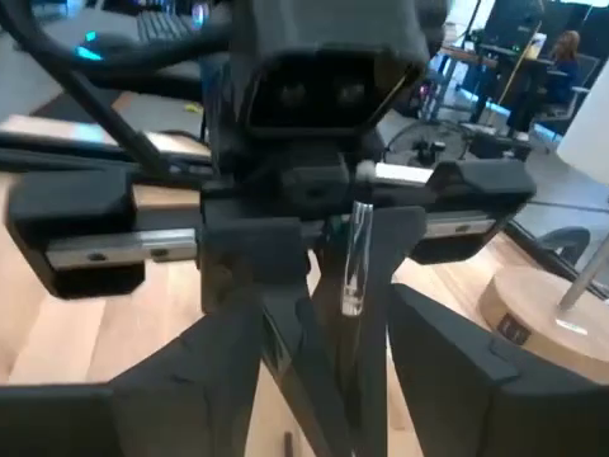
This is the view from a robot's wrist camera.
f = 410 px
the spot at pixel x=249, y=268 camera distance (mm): 125
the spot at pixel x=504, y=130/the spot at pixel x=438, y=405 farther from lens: spot at pixel x=504, y=130
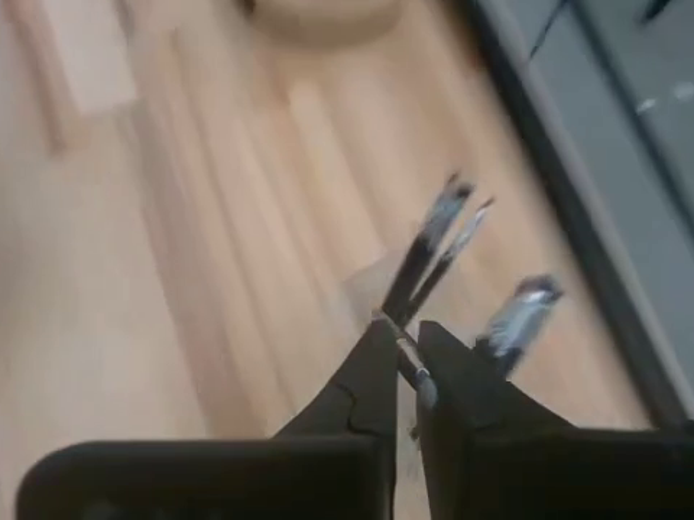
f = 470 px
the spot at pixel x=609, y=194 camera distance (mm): 1378
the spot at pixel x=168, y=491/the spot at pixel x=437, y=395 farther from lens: spot at pixel x=437, y=395
